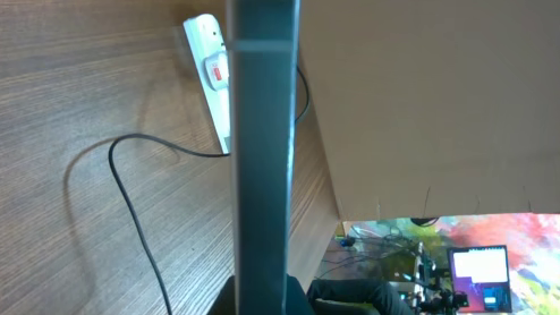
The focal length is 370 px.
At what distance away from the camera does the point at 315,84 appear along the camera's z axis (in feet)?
2.929

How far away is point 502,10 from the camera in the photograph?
0.700m

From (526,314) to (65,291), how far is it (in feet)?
10.063

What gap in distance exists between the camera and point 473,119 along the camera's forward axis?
0.801 meters

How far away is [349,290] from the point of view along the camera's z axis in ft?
5.974

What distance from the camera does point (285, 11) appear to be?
4.8cm

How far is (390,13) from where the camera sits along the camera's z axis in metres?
0.766

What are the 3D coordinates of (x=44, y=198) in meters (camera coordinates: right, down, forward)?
(-0.207, 0.036, 0.312)

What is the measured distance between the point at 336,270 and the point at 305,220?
1785 millimetres

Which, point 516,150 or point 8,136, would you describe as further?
point 516,150

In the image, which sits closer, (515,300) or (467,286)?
(467,286)

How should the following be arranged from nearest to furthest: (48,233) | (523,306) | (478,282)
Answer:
(48,233) → (478,282) → (523,306)

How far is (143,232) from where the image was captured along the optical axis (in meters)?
0.407

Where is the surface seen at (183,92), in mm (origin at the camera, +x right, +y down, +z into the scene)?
(-131, -88, 492)

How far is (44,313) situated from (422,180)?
0.815m

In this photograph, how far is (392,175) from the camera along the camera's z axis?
92.5cm

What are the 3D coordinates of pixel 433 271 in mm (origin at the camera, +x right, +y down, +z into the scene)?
(955, 711, 2313)

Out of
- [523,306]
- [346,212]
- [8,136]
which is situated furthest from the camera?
[523,306]

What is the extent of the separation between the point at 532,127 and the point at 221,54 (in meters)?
0.657

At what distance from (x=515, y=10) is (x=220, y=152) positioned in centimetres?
60.1

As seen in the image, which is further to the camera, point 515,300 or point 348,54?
point 515,300

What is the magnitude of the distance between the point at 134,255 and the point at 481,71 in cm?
72.6

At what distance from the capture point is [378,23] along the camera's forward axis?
78.3 centimetres
